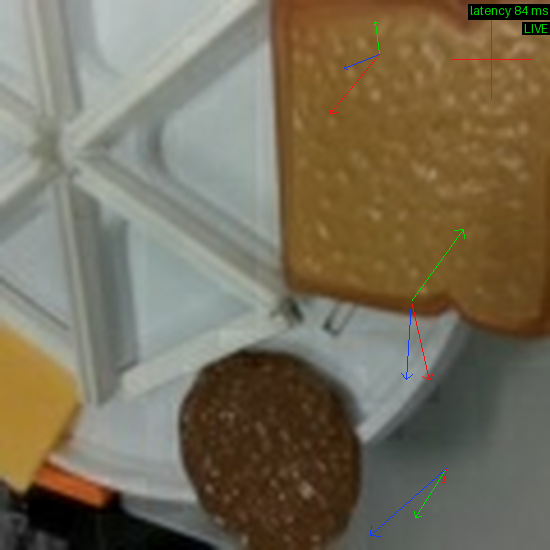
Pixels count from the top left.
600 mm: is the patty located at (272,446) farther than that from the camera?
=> Nope
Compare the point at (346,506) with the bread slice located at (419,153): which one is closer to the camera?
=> The bread slice located at (419,153)
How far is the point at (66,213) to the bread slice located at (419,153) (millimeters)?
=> Around 119 mm
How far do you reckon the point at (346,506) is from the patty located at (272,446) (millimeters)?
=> Around 32 mm
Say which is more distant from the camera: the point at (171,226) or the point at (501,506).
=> The point at (501,506)
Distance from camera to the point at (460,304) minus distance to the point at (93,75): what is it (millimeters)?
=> Around -42 mm
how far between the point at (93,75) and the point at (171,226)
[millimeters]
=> Around 55 mm
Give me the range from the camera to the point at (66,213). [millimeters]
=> Around 227 mm
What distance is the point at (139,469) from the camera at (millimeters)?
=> Around 274 mm
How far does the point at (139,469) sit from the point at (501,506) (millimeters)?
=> Around 162 mm
